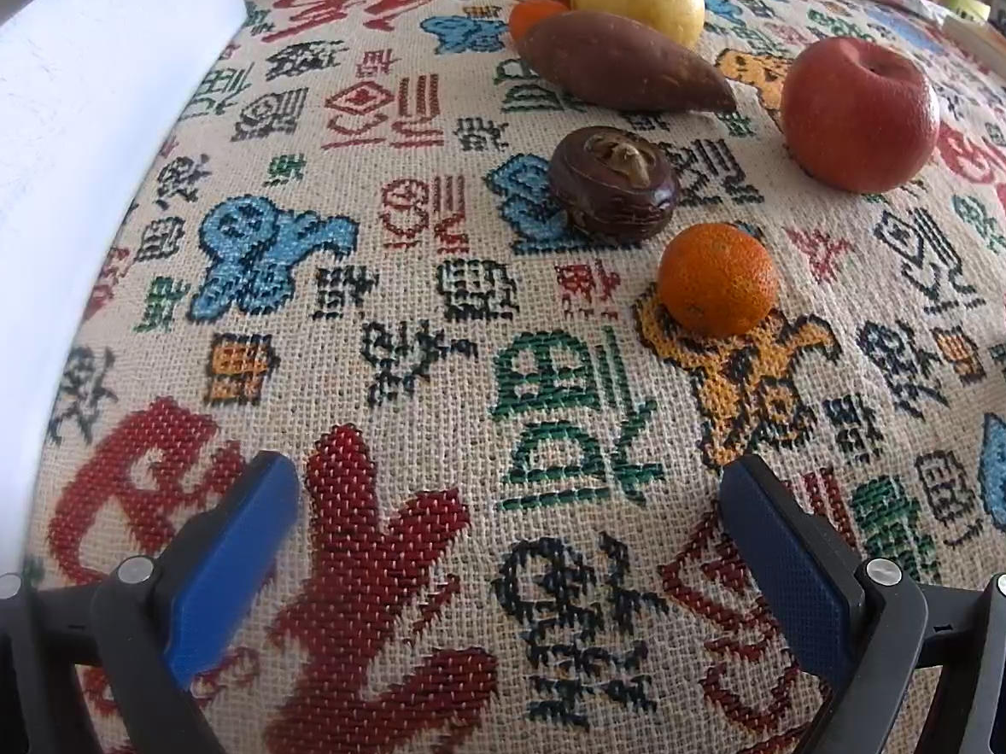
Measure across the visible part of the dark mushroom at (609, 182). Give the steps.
Real span ≈ 3.9 cm
Opposite edges: (550, 167), (676, 199)
Apparent span = sqrt((676 - 550)^2 + (199 - 167)^2) = 130 px
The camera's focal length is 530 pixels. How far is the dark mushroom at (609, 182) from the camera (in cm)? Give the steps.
Depth = focal length * real span / apparent span = 530 * 3.9 / 130 = 15.9 cm
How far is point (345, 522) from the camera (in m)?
0.107
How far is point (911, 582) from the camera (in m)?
0.057
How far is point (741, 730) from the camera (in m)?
0.076
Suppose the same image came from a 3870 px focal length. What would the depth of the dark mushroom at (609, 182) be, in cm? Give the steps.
Depth = focal length * real span / apparent span = 3870 * 3.9 / 130 = 116.1 cm
